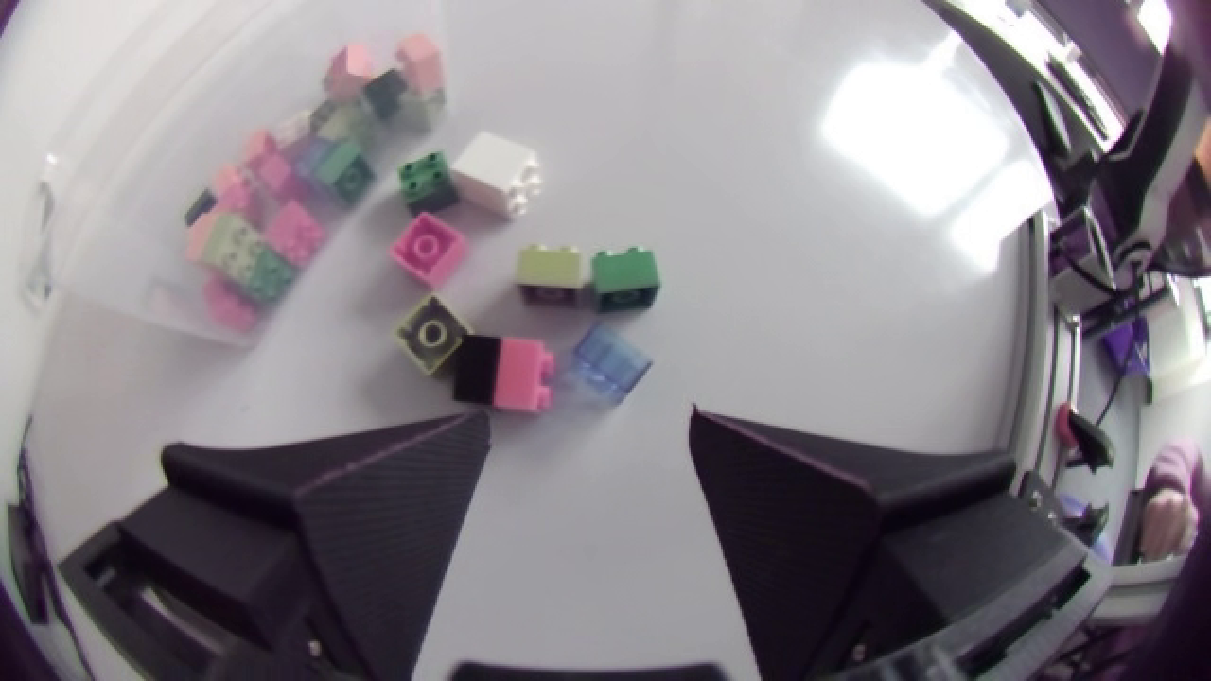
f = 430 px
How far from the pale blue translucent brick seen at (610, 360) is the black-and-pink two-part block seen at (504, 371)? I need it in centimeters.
Just about 4.8 cm.
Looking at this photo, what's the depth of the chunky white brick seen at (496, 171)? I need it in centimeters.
I'd say 22.6 cm.
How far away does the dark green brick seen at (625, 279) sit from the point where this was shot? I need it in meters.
That's 0.204 m.
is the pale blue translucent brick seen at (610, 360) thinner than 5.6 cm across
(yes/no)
Yes
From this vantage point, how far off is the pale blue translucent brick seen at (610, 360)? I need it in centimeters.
Maybe 19.0 cm.
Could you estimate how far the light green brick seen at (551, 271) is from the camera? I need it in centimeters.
Somewhere near 20.4 cm.
